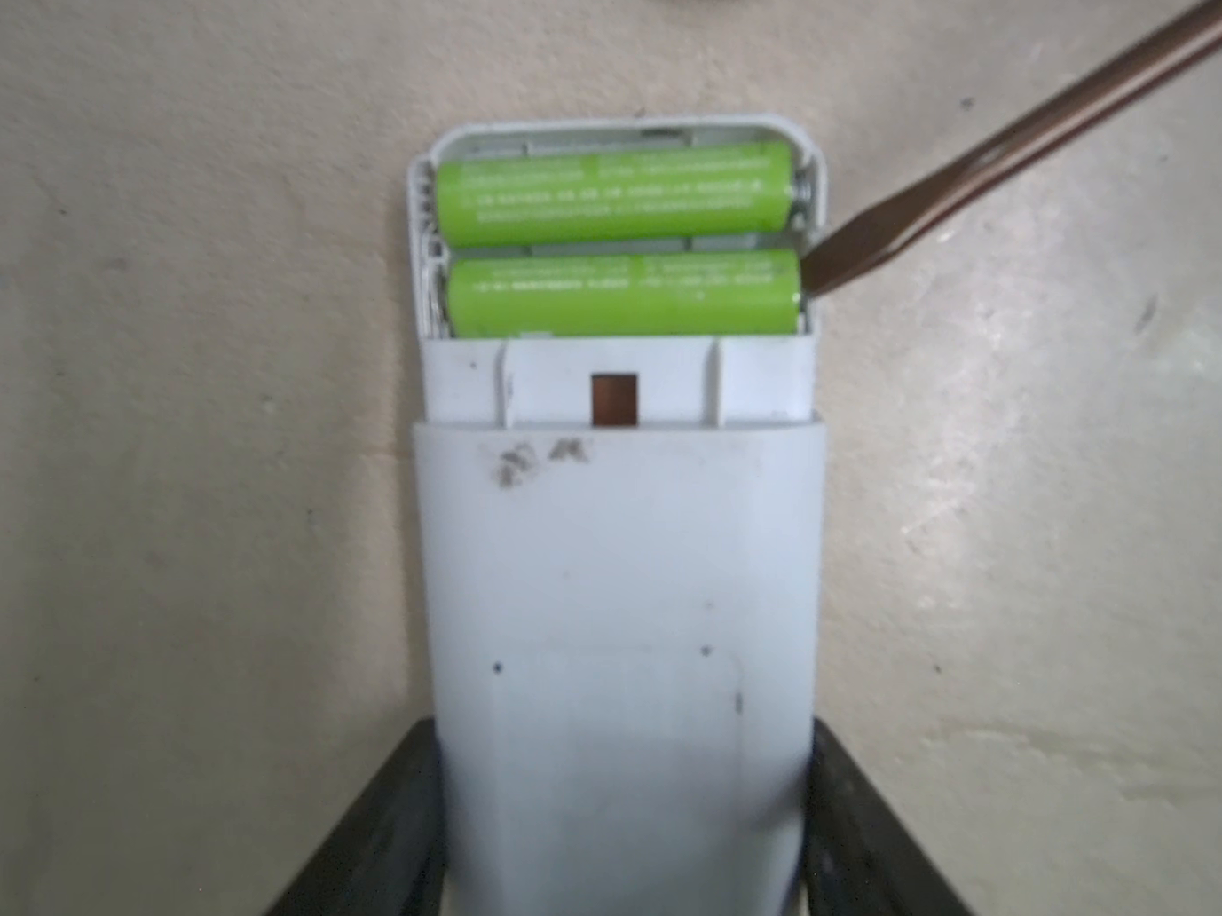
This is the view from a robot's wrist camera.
<question>Length of the green batteries?
A. 43 millimetres
B. 88 millimetres</question>
<answer>A. 43 millimetres</answer>
<question>I want to know how far the green batteries is from the camera.
A. 72 millimetres
B. 103 millimetres</question>
<answer>A. 72 millimetres</answer>
